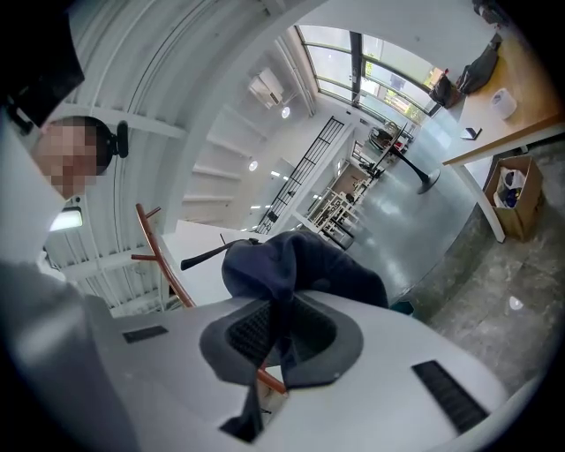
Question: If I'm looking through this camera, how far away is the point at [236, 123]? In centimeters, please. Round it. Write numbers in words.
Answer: Four hundred five centimetres

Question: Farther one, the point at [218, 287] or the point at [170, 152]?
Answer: The point at [218, 287]

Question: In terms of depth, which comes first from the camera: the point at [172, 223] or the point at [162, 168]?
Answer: The point at [162, 168]

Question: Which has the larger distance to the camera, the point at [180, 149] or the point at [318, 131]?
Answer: The point at [318, 131]

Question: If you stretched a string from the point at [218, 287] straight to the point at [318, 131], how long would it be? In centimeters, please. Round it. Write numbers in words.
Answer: Six hundred eighty-four centimetres

